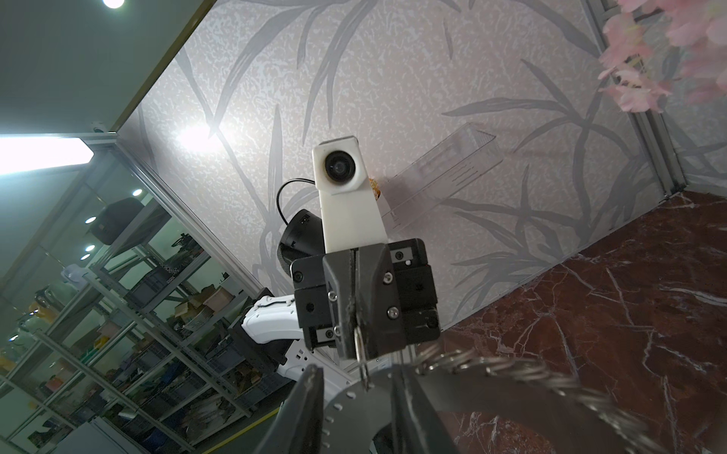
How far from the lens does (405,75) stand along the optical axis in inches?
22.86

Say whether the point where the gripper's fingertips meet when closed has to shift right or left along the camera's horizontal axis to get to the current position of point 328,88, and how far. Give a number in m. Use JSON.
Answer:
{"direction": "left", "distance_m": 0.063}

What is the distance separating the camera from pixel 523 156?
62.1 cm

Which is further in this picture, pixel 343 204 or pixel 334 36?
pixel 334 36

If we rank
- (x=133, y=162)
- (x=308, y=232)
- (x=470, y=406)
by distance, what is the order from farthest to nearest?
1. (x=133, y=162)
2. (x=308, y=232)
3. (x=470, y=406)

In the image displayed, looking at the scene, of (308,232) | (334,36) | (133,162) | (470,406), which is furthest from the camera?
(133,162)

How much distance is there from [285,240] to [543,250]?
2.385 feet

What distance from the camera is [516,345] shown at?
55.1 cm

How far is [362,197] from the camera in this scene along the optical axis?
0.18 m

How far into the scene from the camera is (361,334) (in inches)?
4.03

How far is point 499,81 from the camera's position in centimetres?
57.3

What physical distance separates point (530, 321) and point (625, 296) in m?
0.17

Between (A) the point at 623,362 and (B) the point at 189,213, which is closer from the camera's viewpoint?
(A) the point at 623,362

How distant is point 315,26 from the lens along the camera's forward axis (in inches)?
22.03

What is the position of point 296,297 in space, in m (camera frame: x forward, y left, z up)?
(0.186, 0.043, -0.047)

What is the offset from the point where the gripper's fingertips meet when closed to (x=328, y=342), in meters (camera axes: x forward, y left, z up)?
(0.099, 0.021, -0.030)

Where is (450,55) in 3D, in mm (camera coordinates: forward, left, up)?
(561, -210, 357)

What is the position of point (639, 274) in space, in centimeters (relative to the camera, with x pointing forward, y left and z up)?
(49.3, -55.0, -8.3)

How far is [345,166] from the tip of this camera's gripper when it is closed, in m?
0.12

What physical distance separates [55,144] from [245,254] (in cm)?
43.6

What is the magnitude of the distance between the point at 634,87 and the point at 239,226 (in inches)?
30.48

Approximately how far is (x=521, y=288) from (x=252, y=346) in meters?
0.64

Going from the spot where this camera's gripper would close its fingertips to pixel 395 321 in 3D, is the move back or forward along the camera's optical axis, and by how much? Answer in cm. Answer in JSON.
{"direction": "forward", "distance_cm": 6.7}

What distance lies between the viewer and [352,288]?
0.13 meters

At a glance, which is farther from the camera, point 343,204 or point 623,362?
point 623,362

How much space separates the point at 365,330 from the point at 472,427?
55.0 centimetres

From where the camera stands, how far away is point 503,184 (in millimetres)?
646
